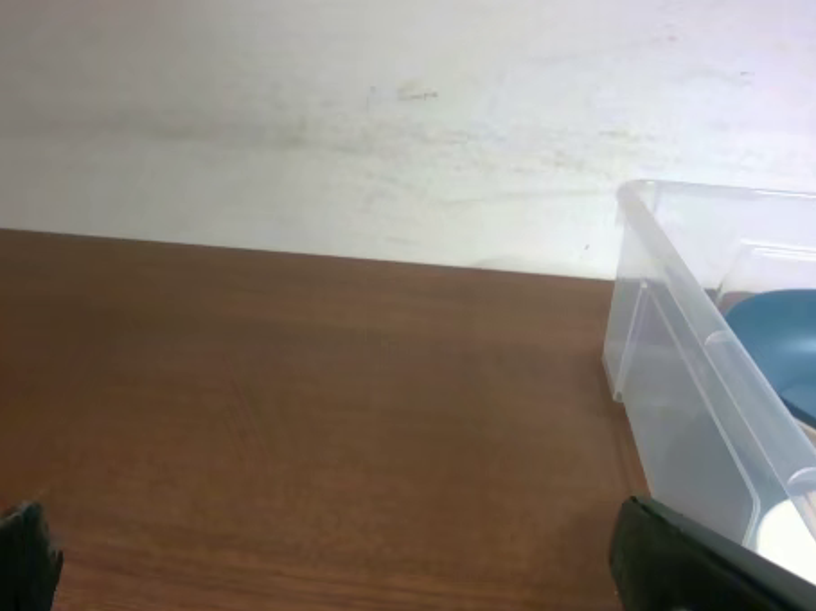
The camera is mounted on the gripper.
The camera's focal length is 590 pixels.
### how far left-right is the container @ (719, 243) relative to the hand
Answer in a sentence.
The left-right offset of the container with respect to the end effector is 11.0 in to the right.

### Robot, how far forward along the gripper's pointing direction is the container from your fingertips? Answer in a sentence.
The gripper's remaining advance to be level with the container is 13.3 in.

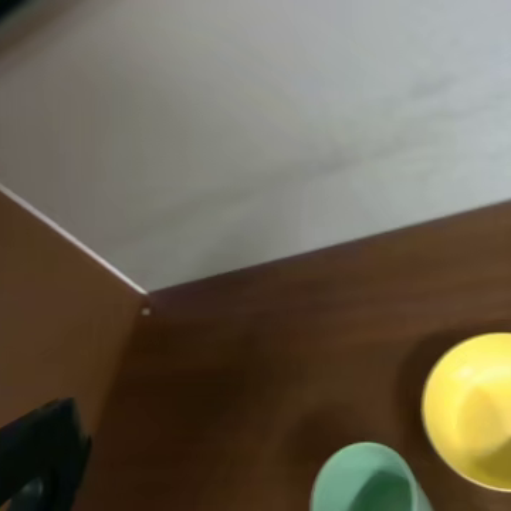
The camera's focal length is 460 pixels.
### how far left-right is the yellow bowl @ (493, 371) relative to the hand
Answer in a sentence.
The left-right offset of the yellow bowl with respect to the end effector is 6.3 in to the right.

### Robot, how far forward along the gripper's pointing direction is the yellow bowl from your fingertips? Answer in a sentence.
The gripper's remaining advance to be level with the yellow bowl is 9.6 in.

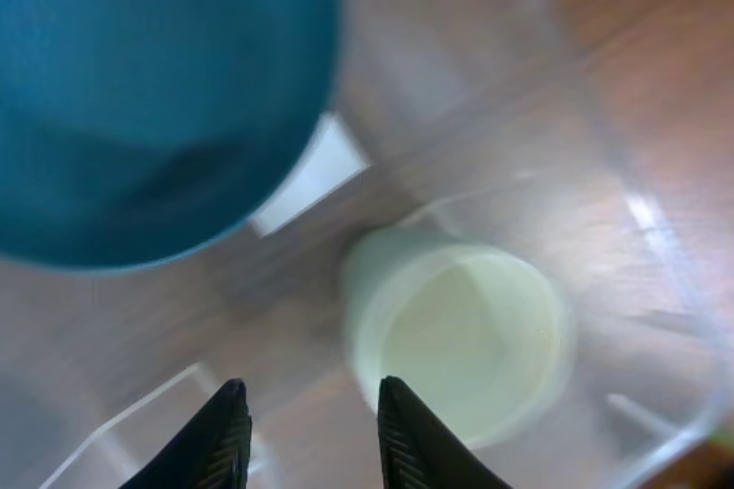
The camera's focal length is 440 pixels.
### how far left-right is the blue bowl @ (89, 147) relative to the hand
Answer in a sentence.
The left-right offset of the blue bowl with respect to the end effector is 4.6 in to the left.

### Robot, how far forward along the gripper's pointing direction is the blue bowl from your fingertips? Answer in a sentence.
The gripper's remaining advance to be level with the blue bowl is 6.1 in.

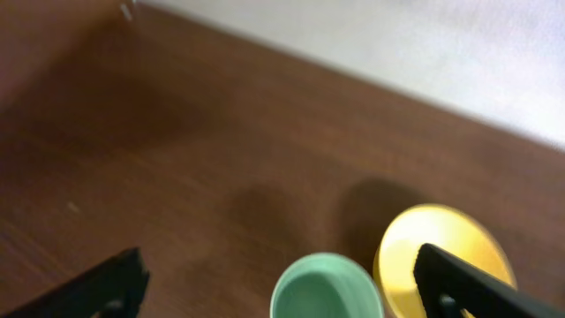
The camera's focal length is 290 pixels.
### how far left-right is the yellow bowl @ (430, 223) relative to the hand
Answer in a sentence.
The left-right offset of the yellow bowl with respect to the end effector is 5.8 in to the right.

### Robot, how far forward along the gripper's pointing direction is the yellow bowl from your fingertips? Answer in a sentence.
The gripper's remaining advance to be level with the yellow bowl is 6.2 in.

